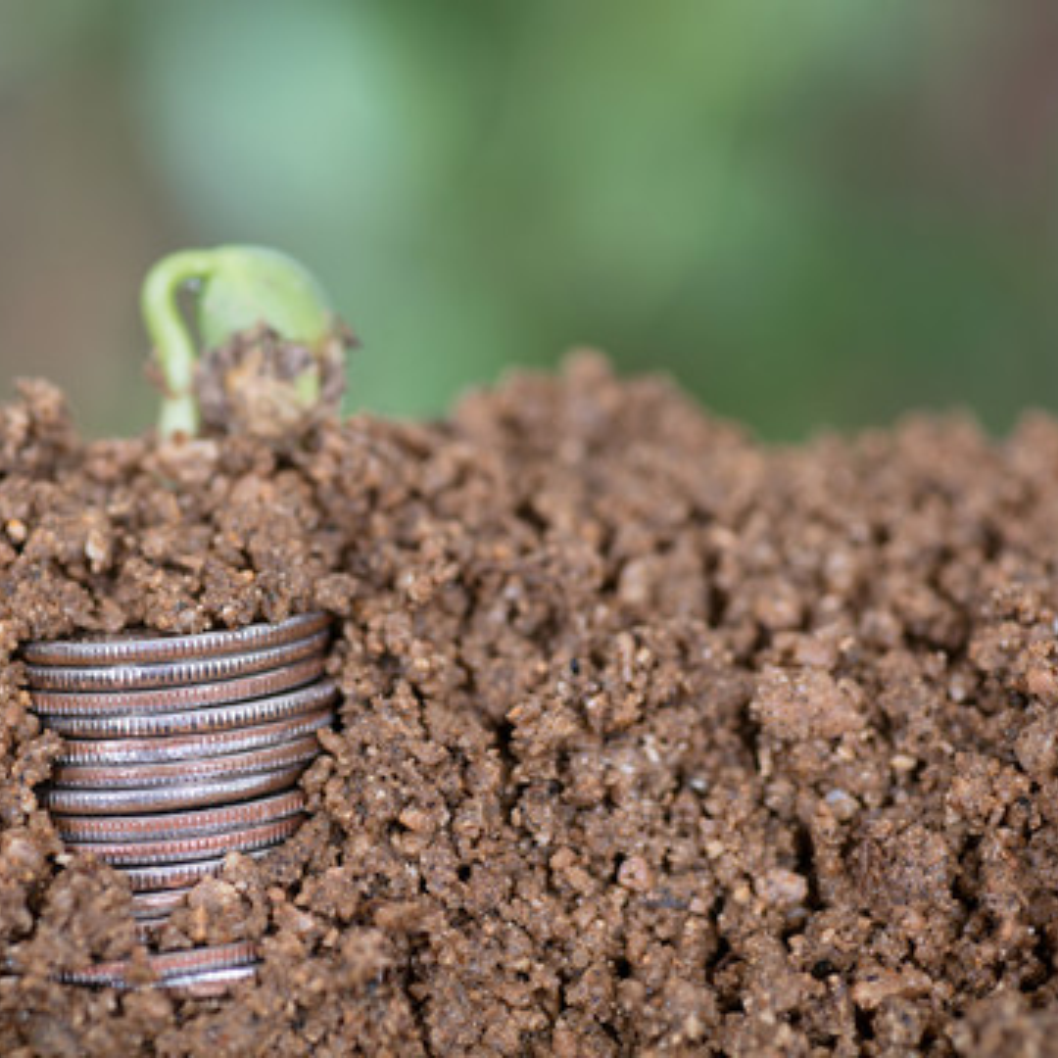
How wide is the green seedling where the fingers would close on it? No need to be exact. 18 mm
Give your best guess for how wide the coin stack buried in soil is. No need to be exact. 27 mm
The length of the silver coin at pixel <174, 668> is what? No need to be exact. 22 mm
